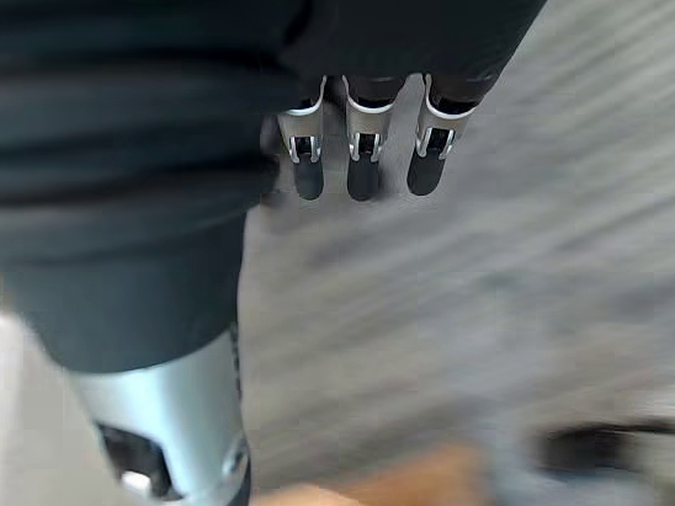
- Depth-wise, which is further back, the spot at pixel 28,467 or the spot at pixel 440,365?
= spot at pixel 28,467
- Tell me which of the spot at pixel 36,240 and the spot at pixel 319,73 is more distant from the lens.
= spot at pixel 319,73
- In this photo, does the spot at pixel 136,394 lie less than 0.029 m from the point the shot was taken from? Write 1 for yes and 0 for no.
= 0
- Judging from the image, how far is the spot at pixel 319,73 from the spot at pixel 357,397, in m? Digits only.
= 0.632
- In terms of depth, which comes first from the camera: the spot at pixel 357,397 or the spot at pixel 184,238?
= spot at pixel 184,238
